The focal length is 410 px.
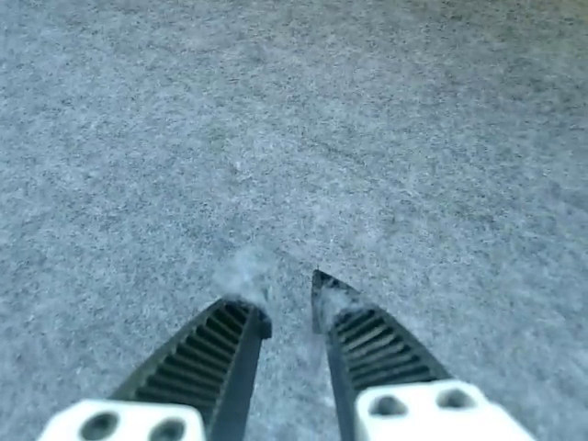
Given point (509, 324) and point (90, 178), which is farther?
point (90, 178)

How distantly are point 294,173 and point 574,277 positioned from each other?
13.2 centimetres

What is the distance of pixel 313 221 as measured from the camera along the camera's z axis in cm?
19.5

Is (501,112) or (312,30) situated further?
(312,30)

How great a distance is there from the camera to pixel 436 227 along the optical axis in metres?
0.19

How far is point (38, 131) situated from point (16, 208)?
50 millimetres

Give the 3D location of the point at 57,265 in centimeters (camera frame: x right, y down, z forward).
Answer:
(-10.9, 2.1, 19.2)

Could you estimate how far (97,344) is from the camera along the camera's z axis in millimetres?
173

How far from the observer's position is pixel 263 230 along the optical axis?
0.638ft

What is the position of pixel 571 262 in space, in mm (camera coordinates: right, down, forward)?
(119, 19, 178)

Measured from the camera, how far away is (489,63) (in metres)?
0.24

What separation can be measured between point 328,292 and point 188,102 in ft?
0.55

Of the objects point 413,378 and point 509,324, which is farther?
point 509,324

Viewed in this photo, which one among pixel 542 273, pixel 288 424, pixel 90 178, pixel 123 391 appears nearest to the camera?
pixel 123 391

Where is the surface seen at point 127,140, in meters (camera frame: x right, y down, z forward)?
(-0.091, -0.043, 0.227)

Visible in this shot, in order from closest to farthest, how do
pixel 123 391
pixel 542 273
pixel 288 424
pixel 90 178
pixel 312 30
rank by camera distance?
pixel 123 391 < pixel 288 424 < pixel 542 273 < pixel 90 178 < pixel 312 30

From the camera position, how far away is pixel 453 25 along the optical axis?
256mm

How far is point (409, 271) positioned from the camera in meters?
0.18

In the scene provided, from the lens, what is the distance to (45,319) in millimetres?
179

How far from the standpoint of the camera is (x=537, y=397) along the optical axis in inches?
6.01

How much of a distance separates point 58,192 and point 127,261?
0.06 meters

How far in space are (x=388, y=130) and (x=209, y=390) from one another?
169 millimetres

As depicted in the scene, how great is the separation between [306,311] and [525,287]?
3.62 inches
